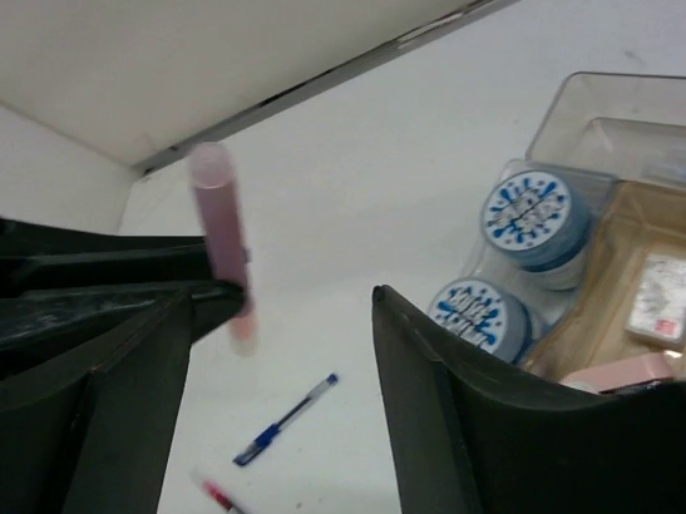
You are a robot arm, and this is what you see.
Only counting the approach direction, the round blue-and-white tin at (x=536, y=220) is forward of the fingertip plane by 5.1 in.
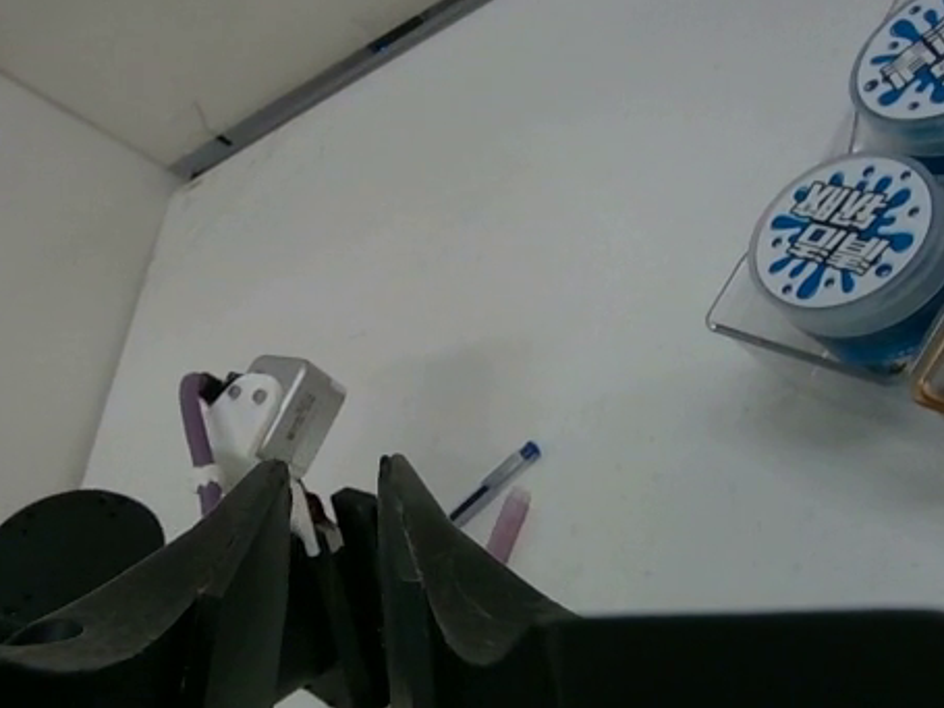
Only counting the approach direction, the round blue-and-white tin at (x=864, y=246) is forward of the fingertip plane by 4.8 in.
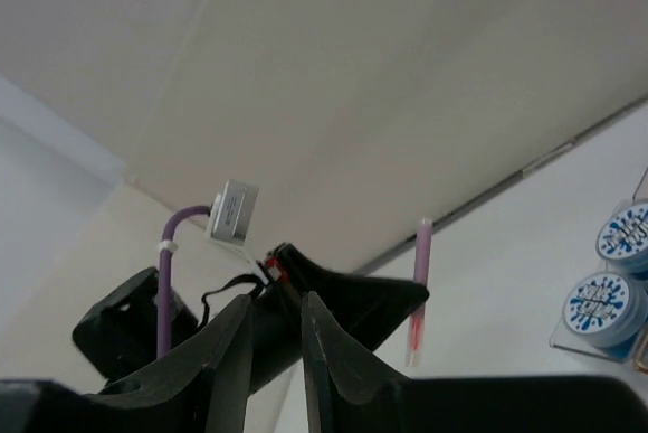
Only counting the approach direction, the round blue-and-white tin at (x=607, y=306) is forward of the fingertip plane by 4.3 in.
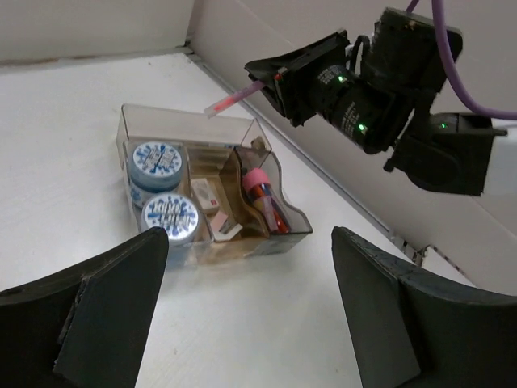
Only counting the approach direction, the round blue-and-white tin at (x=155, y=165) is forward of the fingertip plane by 7.5 in.
